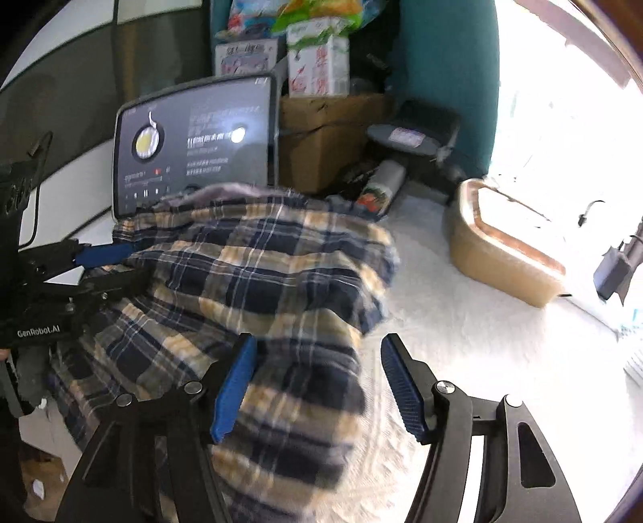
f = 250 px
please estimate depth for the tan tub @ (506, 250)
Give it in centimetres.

16 cm

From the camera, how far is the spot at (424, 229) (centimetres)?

27 cm

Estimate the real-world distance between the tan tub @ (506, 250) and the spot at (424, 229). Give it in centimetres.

12 cm

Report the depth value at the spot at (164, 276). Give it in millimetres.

133 mm

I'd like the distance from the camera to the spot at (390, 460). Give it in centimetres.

11 cm

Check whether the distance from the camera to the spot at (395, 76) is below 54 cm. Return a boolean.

true

